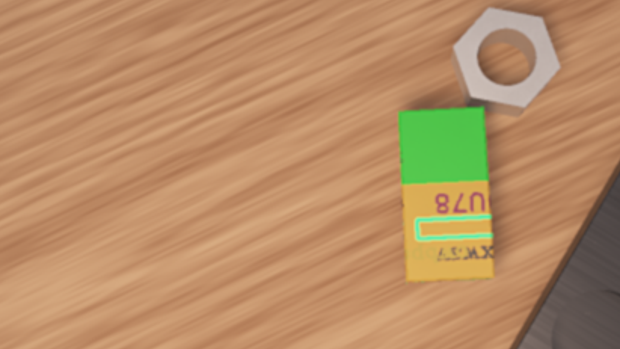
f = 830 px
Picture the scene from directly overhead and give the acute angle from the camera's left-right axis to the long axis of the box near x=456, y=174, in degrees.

~88 degrees.

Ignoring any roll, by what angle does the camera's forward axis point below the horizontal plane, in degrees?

~79 degrees.

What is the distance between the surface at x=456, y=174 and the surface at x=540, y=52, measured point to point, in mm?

~63 millimetres.

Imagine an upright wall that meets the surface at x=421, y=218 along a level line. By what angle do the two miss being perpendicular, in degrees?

~0 degrees.

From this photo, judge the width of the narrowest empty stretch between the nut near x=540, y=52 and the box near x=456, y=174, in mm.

~5 millimetres.

